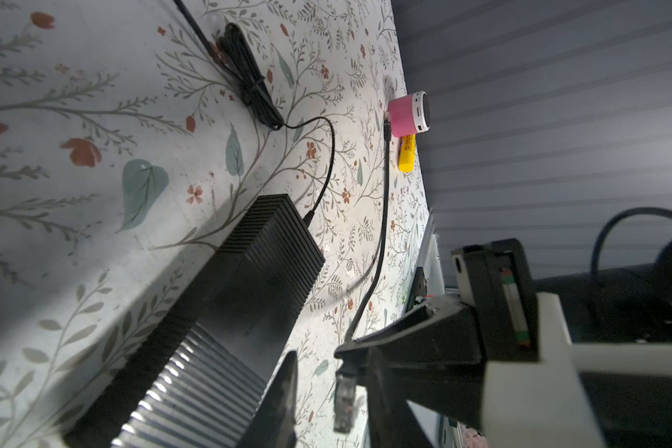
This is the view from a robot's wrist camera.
the pink speaker how wide
0.064 metres.

What's the distance to the yellow tube from the camera position?
0.470 metres.

